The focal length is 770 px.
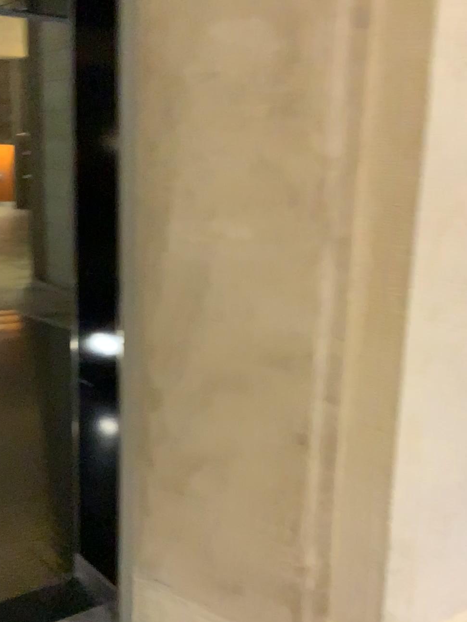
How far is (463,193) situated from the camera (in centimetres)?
180

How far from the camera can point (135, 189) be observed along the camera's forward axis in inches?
83.1

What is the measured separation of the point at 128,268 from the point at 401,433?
87cm

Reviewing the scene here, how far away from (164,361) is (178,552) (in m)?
0.57

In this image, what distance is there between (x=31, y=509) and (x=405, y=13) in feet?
8.17

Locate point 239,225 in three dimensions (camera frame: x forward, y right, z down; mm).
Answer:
(1944, 16, -215)

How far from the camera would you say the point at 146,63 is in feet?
6.72

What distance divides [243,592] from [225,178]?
1.12 metres

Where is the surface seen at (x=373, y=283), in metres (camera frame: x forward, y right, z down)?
(1.81, 0.32, -0.06)

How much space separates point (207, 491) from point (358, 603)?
1.61 feet

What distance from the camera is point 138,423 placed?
2260mm

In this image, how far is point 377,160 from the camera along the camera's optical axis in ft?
5.74

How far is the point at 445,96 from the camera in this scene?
1758mm

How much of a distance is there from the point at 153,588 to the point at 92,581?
1.23 feet

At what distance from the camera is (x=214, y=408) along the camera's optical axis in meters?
2.08

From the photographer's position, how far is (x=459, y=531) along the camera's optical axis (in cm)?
207

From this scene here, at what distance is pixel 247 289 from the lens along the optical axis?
1.96 m

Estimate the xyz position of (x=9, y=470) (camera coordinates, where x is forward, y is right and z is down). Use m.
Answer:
(3.72, -1.10, 0.78)
